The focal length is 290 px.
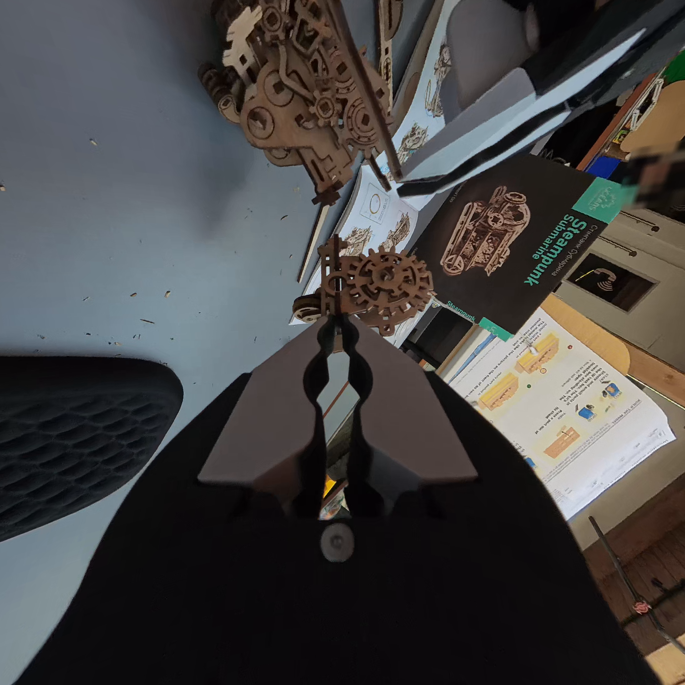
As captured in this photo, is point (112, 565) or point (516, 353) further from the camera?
point (516, 353)

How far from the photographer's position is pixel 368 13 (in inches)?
6.19

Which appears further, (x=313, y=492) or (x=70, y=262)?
(x=313, y=492)

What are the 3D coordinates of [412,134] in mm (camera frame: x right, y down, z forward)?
(54, -161, 222)

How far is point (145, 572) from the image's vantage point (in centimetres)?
4.9

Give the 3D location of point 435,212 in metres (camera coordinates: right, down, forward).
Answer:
(0.124, -0.174, 0.384)

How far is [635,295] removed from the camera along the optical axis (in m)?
3.563

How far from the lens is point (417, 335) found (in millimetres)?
1504

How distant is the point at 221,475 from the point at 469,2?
0.208m

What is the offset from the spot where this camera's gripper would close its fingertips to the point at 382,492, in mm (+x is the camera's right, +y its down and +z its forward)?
(12, 51, -80)

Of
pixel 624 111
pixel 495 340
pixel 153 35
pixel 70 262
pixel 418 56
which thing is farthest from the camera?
pixel 624 111

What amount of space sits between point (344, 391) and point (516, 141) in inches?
19.10

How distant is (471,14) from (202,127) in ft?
0.428

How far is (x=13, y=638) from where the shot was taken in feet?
0.873

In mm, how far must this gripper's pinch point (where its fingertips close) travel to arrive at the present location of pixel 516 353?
431

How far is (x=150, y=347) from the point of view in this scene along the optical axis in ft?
0.603

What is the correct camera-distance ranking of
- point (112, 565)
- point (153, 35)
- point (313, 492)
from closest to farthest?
point (112, 565) < point (153, 35) < point (313, 492)

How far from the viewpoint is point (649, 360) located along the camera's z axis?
2.125 meters

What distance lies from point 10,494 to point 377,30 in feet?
1.087

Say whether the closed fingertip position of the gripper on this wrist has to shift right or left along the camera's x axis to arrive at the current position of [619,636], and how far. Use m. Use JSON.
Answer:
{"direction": "right", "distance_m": 0.043}

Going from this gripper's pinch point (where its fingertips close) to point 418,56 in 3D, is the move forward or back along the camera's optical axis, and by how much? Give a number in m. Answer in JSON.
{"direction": "forward", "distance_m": 0.045}

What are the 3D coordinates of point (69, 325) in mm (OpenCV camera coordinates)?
(-135, -9, 142)

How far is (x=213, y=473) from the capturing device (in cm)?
6.5

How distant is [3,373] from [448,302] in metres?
0.381

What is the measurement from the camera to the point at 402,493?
2.39 inches

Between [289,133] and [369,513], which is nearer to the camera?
[289,133]

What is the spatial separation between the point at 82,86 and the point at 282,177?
96 millimetres
